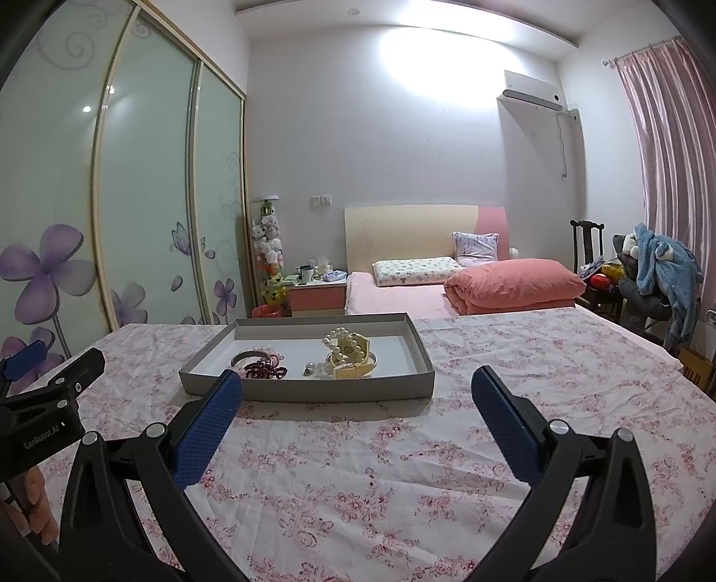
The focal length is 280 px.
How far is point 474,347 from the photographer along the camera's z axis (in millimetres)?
406

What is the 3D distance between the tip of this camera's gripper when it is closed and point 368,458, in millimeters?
143

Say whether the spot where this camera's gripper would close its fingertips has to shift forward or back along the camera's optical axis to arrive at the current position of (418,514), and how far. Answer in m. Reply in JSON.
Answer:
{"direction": "forward", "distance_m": 0.021}

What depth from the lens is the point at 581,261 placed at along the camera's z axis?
1985mm

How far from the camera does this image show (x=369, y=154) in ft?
7.106

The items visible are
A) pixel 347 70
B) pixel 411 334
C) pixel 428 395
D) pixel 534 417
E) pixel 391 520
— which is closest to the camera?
pixel 534 417

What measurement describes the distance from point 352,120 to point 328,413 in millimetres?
2429

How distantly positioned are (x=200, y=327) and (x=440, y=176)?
225.3 centimetres

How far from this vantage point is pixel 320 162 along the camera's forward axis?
2.181m

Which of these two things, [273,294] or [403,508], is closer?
[403,508]

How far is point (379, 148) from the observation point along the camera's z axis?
215.2 centimetres

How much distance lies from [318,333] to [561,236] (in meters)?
2.942

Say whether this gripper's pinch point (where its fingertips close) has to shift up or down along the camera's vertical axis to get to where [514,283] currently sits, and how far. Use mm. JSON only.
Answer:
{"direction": "up", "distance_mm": 73}

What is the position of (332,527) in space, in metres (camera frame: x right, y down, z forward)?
(-0.018, 0.170, 0.144)

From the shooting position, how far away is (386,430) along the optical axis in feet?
0.825

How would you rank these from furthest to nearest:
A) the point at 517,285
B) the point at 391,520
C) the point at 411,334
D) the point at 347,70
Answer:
the point at 347,70, the point at 517,285, the point at 411,334, the point at 391,520

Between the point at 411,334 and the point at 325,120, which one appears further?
the point at 325,120

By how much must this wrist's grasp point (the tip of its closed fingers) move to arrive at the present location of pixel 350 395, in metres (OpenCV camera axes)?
(-0.010, 0.080, 0.165)

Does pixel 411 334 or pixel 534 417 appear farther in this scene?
pixel 411 334

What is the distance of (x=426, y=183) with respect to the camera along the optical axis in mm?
2222

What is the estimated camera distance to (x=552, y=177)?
2169mm

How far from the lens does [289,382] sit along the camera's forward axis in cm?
28.9

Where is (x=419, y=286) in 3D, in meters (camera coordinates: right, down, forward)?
(0.415, -0.029, 1.847)

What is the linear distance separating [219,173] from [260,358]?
188.6 cm

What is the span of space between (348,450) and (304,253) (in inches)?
87.85

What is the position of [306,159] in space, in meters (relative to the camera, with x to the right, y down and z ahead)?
(-0.441, -1.134, 2.173)

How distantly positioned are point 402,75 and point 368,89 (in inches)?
14.39
